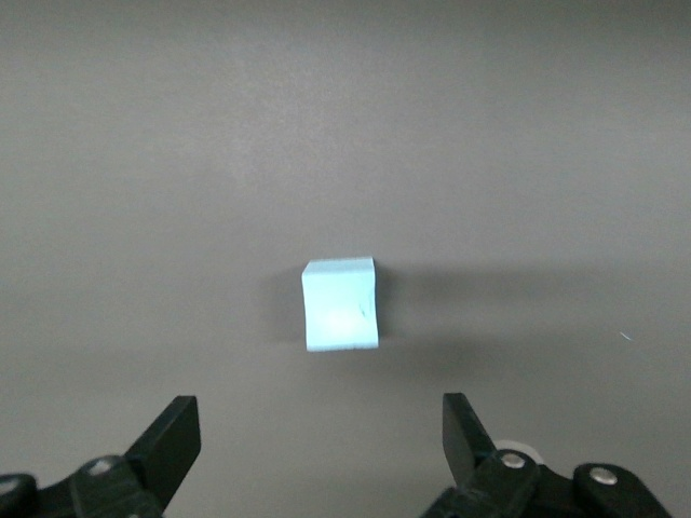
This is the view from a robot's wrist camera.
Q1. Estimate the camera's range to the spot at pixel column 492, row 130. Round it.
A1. 0.36 m

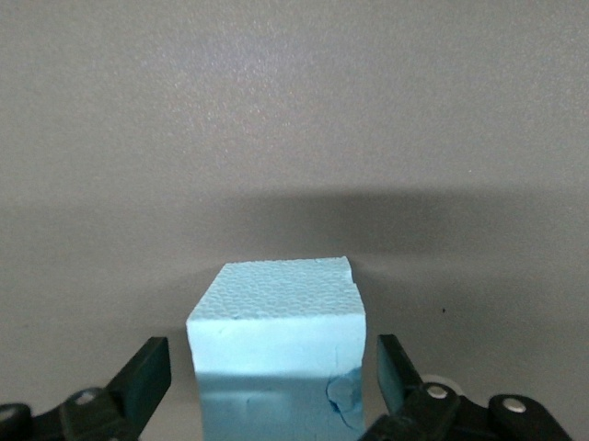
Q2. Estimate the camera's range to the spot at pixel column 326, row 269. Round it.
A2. 0.15 m

